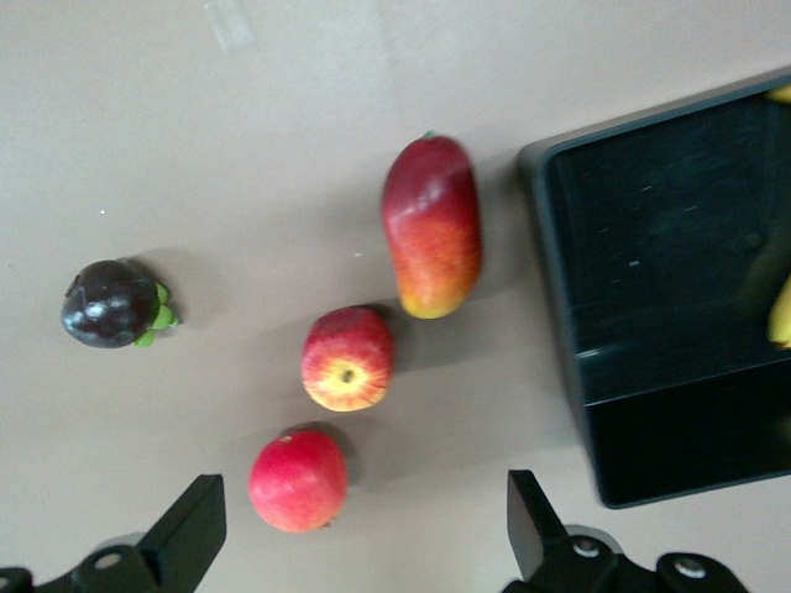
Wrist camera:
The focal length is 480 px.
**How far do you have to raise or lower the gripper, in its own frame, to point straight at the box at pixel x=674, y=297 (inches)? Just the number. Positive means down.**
-1.9

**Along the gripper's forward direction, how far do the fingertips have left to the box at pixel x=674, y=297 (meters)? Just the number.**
0.202

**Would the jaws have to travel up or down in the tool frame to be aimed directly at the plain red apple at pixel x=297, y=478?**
down

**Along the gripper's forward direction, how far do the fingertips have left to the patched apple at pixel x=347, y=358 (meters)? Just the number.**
0.157

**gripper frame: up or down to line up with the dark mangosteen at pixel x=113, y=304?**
up

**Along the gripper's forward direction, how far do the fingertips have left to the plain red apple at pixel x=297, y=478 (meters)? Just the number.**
0.191

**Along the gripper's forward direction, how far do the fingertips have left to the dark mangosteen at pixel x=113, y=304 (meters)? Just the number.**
0.162

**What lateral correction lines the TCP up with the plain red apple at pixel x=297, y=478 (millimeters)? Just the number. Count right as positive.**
-68

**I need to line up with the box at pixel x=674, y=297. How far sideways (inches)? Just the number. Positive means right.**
8.6

